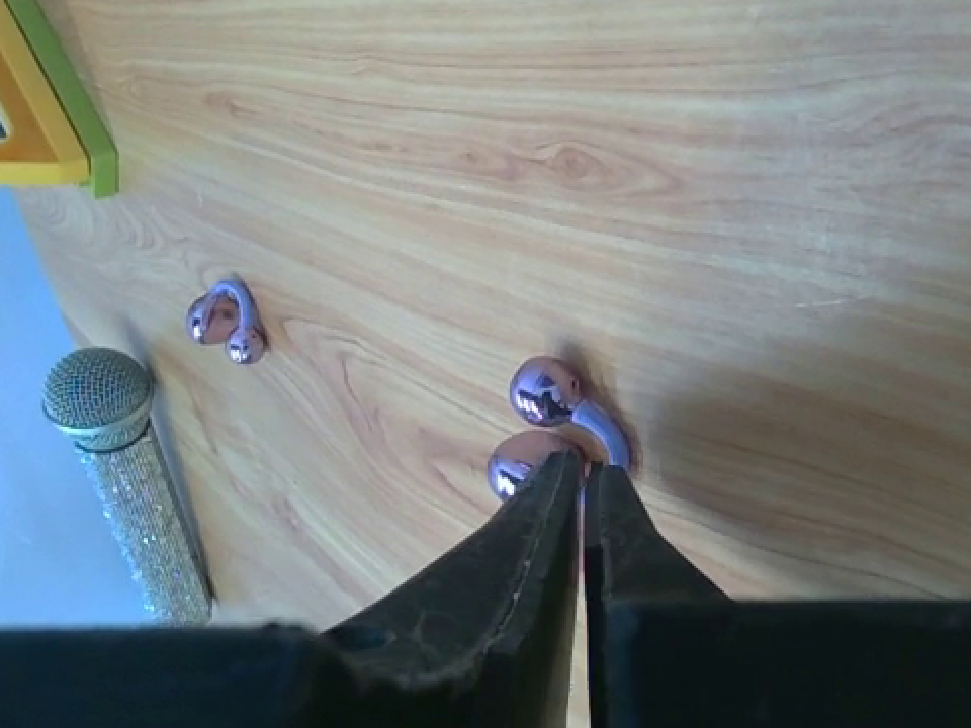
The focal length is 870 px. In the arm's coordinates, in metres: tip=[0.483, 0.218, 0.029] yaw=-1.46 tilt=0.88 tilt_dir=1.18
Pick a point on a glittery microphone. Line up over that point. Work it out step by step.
Glittery microphone: at (98, 395)
Where the gripper would land: (630, 448)
Gap right in the picture ≈ -0.363 m
Gap up in the picture ≈ -0.130 m (as if seen from straight overhead; perspective puts the point's pixel above the landing spot)
Picture right, in the arm's axes = (cos(yaw), sin(yaw)) = (cos(-1.46), sin(-1.46)) = (0.111, -0.994)
Picture up, in the arm's axes = (-sin(yaw), cos(yaw)) = (0.994, 0.111)
Move = gap right × picture right + gap up × picture up = -0.363 × (0.111, -0.994) + (-0.130) × (0.994, 0.111) = (-0.170, 0.346) m
Target = tip + move = (0.483, 0.218) + (-0.170, 0.346) = (0.313, 0.564) m
Distance to move = √((-0.170)² + 0.346²) = 0.386 m
Lined up before moving (within 0.02 m)? 0.386 ≥ 0.02, so no
